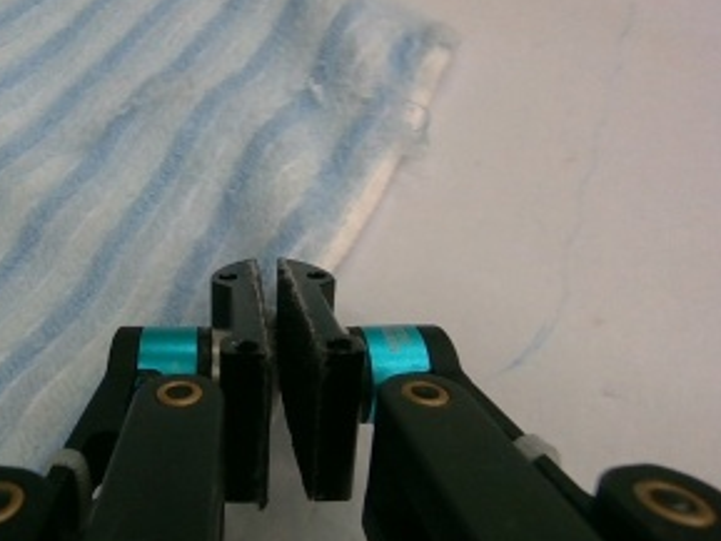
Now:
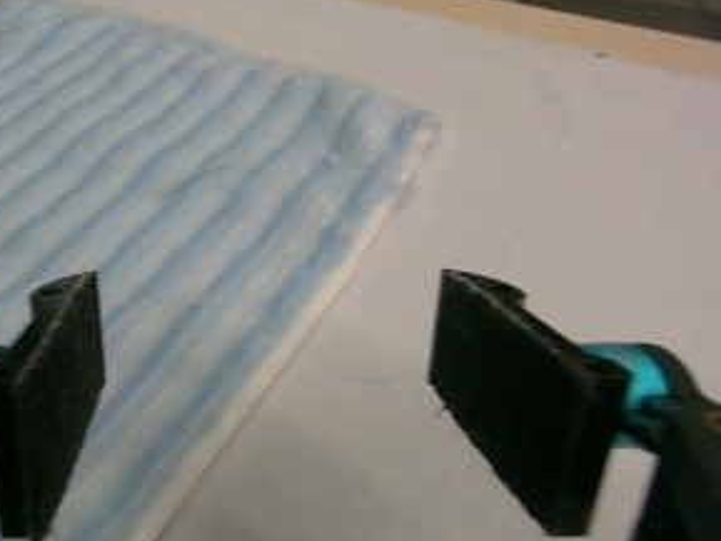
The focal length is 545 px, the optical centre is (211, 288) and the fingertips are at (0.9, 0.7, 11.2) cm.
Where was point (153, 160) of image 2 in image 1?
[64, 94]
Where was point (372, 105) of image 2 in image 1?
[368, 12]
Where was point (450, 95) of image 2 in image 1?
[469, 0]
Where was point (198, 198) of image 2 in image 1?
[130, 150]
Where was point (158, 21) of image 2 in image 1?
out of view
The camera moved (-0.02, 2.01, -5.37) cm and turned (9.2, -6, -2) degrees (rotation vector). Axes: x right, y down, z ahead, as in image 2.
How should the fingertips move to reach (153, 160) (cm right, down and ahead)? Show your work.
Match in image 1: (64, 94)
Lens distortion: small
Corrected for the turn = (64, 94) rotated by (-9.2, 6, 2) degrees = (134, 187)
Shift in y = 187 - 160 = 27 px
Pixels from centre = 187 - 288 = -101 px
Depth = (focal length * move down - pixels from centre * move ahead) / shift = (545 * 2.01 - (-101) * (-5.37)) / 27 = (1095.45 - 542.37) / 27 = 553.08 / 27 = 20.5 cm
Right of the camera = (x - centre x) * depth / focal length = (153 - 211) * 20.5 / 545 = -2.2 cm
Down from the camera = (y - centre y) * depth / focal length = (160 - 288) * 20.5 / 545 = -4.8 cm
From the fingertips = (right, down, depth) - fingertips = (-2.2, -4.8, 20.5) - (0.9, 0.7, 11.2) = (-3.1, -5.5, 9.3) cm
Is that point where the fingertips would close? no
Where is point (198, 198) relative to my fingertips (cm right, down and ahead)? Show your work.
Match in image 1: (130, 150)
Lens distortion: small
Corrected for the turn = (130, 150) rotated by (-9.2, 6, 2) degrees = (192, 239)
Shift in y = 239 - 198 = 41 px
Pixels from centre = 239 - 288 = -49 px
Depth = (focal length * move down - pixels from centre * move ahead) / shift = (545 * 2.01 - (-49) * (-5.37)) / 41 = (1095.45 - 263.13) / 41 = 832.32 / 41 = 20.3 cm
Right of the camera = (x - centre x) * depth / focal length = (198 - 211) * 20.3 / 545 = -0.5 cm
Down from the camera = (y - centre y) * depth / focal length = (198 - 288) * 20.3 / 545 = -3.4 cm
From the fingertips = (right, down, depth) - fingertips = (-0.5, -3.4, 20.3) - (0.9, 0.7, 11.2) = (-1.4, -4.1, 9.1) cm
Is that point where the fingertips would close? no
